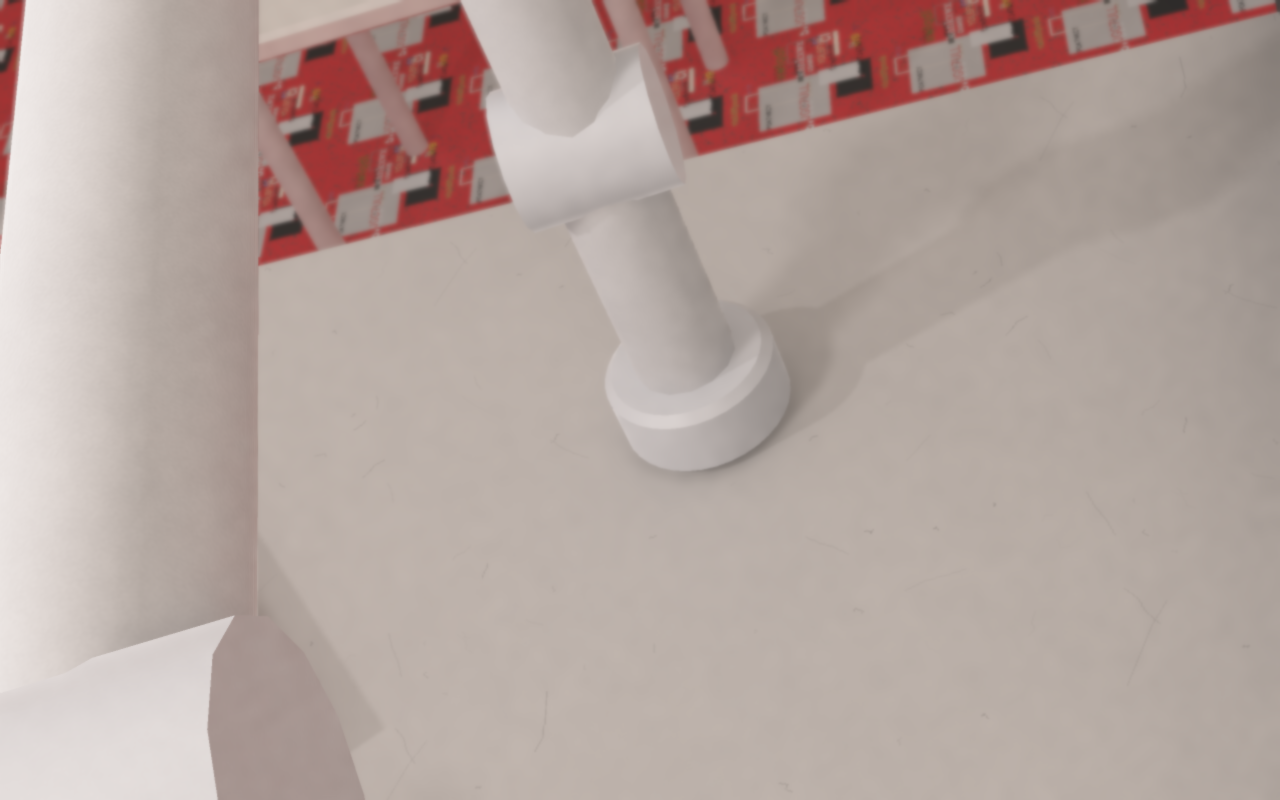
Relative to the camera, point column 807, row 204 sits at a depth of 1054 millimetres.
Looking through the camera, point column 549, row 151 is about 849 millimetres away.
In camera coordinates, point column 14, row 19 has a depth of 3285 millimetres.
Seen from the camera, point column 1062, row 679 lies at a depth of 826 millimetres.
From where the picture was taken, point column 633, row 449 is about 975 millimetres away.
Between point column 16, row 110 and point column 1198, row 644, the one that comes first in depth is point column 16, row 110.
